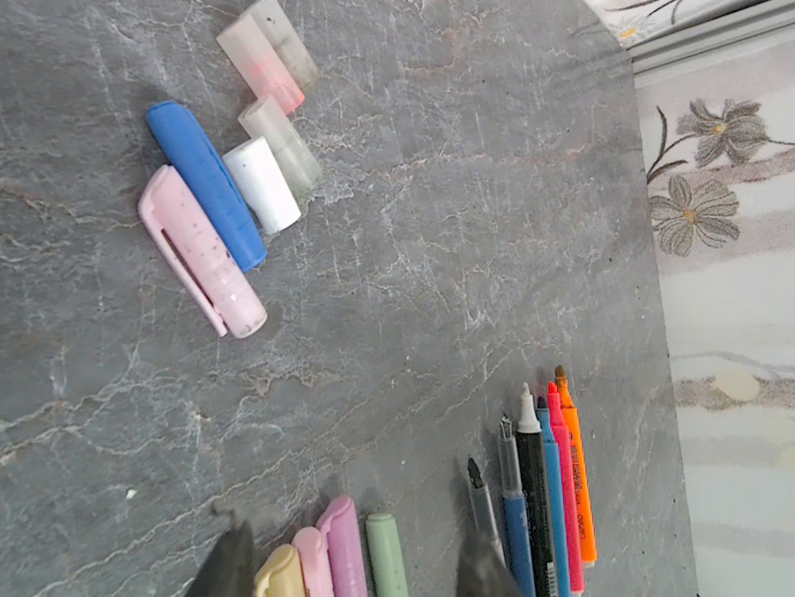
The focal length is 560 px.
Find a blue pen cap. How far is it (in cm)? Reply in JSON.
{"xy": [174, 123], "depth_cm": 17.5}
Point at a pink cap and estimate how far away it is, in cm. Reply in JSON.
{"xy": [180, 228], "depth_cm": 17.2}
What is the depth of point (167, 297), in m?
0.176
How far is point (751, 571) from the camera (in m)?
0.661
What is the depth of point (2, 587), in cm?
13.2
